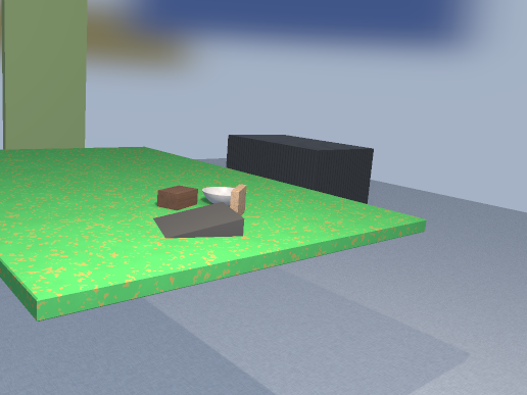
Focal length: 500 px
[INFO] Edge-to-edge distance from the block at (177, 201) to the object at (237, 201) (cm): 10.1 centimeters
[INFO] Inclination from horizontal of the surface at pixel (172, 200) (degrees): 90 degrees
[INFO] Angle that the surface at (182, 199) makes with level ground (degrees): 89 degrees
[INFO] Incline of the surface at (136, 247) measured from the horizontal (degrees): 0 degrees
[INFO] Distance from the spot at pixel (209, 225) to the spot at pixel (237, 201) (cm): 12.5 centimeters
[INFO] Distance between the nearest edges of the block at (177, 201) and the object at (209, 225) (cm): 6.0 centimeters
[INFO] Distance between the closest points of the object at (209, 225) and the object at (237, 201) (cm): 0.9 centimeters
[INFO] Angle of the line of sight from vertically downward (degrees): 78 degrees
